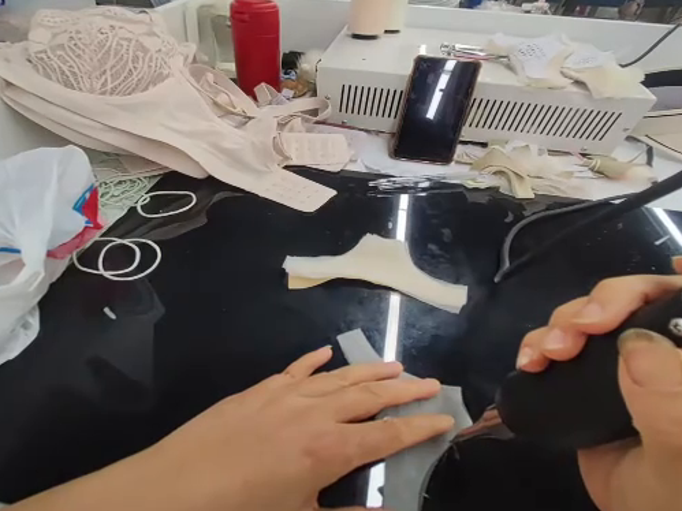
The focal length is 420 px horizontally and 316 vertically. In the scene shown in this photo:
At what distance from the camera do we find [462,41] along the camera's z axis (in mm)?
553

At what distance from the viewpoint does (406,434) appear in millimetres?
243

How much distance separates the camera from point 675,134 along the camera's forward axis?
1.875 feet

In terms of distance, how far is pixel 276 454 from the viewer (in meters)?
0.207

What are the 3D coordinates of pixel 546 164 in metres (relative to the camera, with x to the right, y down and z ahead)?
(0.234, -0.139, 0.479)

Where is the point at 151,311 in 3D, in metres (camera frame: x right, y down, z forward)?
(-0.189, 0.072, 0.427)

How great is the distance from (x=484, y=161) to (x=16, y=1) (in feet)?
7.311

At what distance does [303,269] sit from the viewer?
34.4cm

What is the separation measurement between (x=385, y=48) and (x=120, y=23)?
34.9cm

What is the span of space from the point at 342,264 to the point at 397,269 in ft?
0.149

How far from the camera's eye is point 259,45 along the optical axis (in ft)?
1.698

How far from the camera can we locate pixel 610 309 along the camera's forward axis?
15.0 cm

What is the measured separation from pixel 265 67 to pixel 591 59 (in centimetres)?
40.9

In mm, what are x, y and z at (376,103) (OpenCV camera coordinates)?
(47, -262, 523)

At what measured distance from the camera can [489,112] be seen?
0.502m

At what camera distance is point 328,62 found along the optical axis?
489 millimetres
